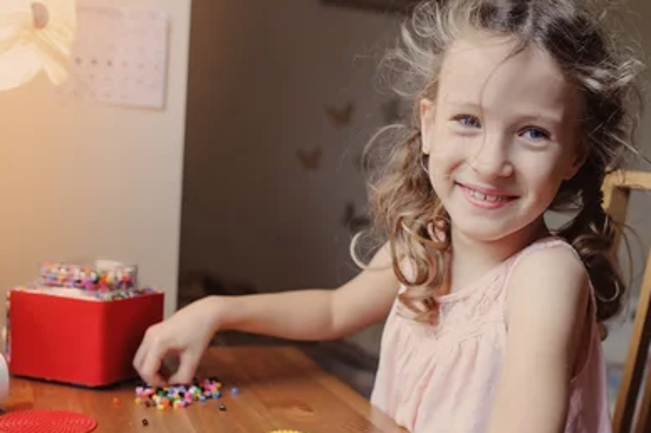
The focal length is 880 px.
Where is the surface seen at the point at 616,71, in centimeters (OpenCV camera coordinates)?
(29, -15, 89)

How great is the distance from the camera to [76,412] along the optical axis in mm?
874

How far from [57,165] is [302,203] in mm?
1758

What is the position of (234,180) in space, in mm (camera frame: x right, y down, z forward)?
(-310, -122, 3024)

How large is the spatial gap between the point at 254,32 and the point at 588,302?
2.30 m

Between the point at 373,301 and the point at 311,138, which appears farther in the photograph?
the point at 311,138

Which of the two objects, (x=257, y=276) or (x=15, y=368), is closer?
(x=15, y=368)

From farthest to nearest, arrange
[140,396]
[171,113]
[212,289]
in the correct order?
[212,289], [171,113], [140,396]

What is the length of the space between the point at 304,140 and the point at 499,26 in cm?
220

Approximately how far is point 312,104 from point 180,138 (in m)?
1.69

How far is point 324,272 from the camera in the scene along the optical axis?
10.2 feet

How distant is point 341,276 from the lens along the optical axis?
312cm

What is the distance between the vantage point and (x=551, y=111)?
84 cm

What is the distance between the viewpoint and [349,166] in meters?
3.11

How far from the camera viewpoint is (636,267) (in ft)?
9.87

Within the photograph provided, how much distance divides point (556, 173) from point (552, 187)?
15 millimetres

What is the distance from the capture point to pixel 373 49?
286cm

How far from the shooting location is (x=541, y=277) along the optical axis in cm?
81

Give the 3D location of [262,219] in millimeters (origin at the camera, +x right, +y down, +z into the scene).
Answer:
(-216, 9, 3048)

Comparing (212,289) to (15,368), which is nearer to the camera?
(15,368)

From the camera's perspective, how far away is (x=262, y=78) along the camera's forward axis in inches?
119

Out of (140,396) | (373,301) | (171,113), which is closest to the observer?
(140,396)

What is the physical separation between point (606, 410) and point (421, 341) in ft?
0.71
